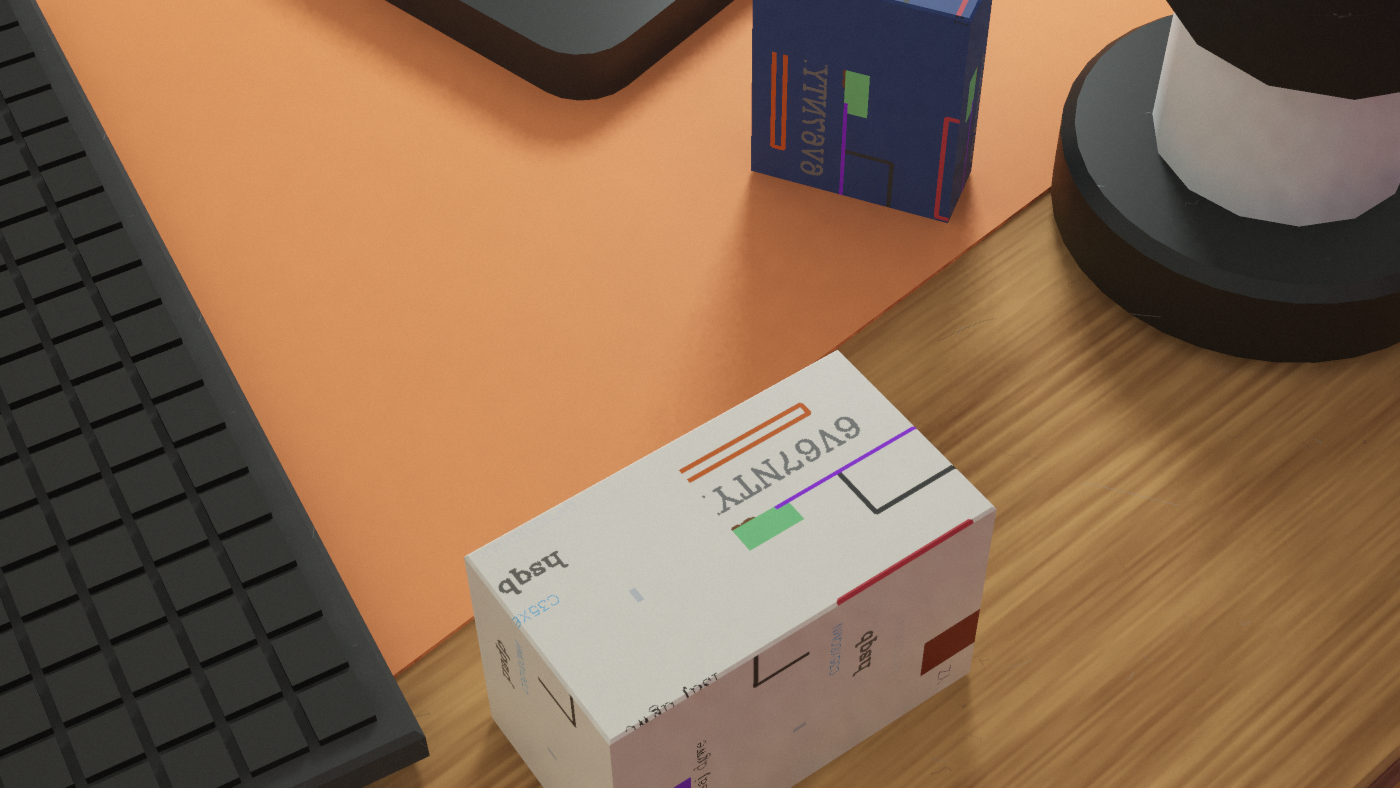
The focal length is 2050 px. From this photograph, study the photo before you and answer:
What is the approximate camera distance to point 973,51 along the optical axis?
24.74 inches

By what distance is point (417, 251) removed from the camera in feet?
2.201

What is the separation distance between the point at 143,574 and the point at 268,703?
0.192ft

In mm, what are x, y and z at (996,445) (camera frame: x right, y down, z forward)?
(89, 16, 618)

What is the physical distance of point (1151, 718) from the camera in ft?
1.827

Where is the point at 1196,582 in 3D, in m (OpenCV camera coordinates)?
(0.142, 0.054, 0.585)

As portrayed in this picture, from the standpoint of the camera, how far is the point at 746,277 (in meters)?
0.662

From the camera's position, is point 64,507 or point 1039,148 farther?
point 1039,148

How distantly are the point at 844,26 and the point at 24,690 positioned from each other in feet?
1.007

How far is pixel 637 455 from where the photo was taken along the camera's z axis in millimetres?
615

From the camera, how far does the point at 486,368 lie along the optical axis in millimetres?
638

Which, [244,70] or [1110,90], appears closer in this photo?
[1110,90]

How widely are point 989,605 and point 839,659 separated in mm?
85

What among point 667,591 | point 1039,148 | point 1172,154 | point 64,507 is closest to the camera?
point 667,591

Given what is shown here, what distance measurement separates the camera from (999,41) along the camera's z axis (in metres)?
0.734

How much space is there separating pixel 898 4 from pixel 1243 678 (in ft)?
0.726

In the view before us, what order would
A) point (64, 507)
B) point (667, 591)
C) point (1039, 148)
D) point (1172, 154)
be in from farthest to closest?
point (1039, 148), point (1172, 154), point (64, 507), point (667, 591)

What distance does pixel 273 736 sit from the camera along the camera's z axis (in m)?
0.535

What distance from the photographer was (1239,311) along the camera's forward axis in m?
0.618

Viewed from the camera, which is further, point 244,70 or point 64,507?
point 244,70

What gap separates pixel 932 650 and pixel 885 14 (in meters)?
0.199

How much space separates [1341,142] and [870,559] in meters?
0.211

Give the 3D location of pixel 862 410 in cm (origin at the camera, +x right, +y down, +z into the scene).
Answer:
(4.2, 0.4, 52.8)
